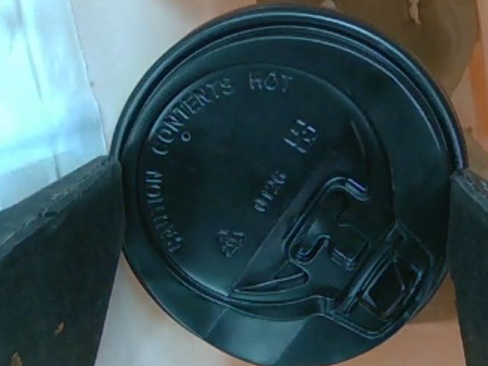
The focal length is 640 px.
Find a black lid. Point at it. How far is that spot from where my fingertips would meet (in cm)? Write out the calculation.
Where the fingertips would meet: pixel (283, 176), depth ≈ 14.9 cm
Black lid: pixel (290, 143), depth ≈ 14.2 cm
Forward = object depth - fingertip depth = 14.2 - 14.9 = -0.7 cm
Right of the fingertips ≈ 0.2 cm
Down from the fingertips ≈ -0.8 cm
Distance = sqrt(forward^2 + right^2 + down^2) = sqrt((-0.7)^2 + 0.2^2 + (-0.8)^2) = 1.1 cm
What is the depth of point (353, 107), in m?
0.139
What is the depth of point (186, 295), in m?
0.148
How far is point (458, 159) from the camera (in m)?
0.139
